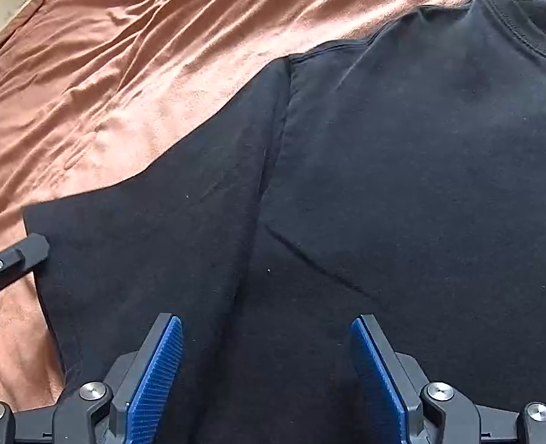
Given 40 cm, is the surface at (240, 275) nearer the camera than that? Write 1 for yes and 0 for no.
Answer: 1
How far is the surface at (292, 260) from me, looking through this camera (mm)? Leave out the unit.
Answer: 166
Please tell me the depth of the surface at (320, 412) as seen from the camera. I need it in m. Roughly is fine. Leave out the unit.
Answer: 0.13
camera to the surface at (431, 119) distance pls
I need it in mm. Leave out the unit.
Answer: 168
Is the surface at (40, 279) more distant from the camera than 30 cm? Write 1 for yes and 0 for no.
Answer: 0
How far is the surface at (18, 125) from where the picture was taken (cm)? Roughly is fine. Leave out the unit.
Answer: 43
